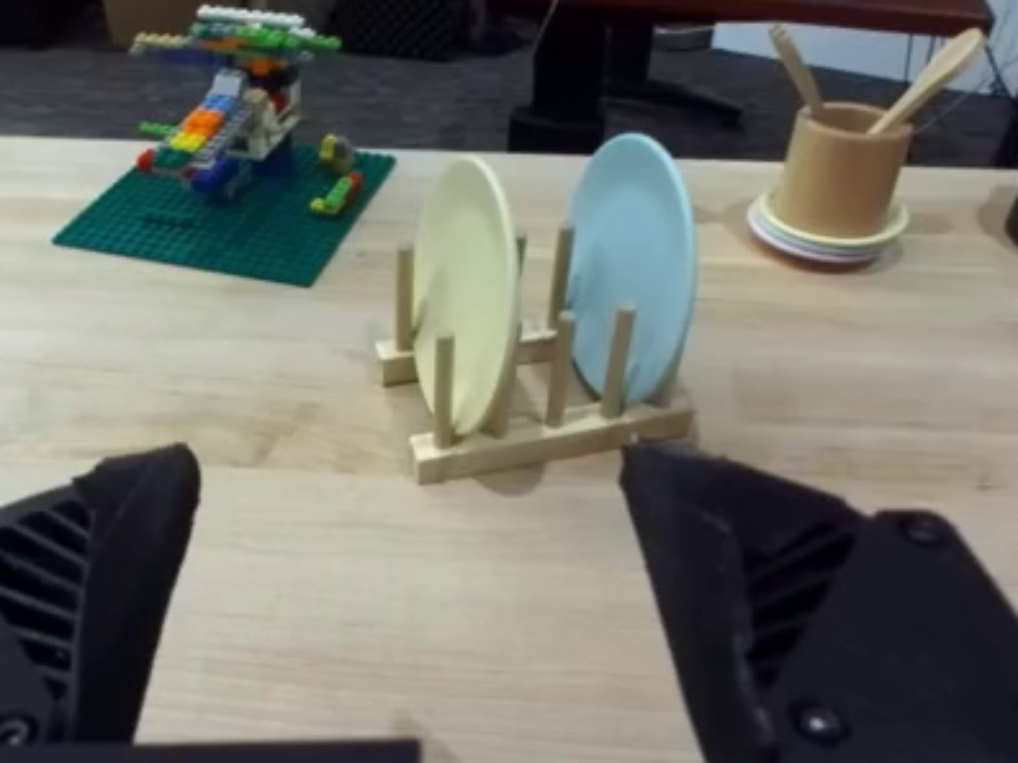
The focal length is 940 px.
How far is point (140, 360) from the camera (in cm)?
46.3
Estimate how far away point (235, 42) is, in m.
0.534
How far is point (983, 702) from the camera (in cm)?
10.9
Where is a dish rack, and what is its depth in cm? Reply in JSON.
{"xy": [551, 427], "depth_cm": 40.4}
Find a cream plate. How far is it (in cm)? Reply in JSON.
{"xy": [466, 260], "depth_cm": 38.4}
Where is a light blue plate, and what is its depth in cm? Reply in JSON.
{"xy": [631, 260], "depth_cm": 39.5}
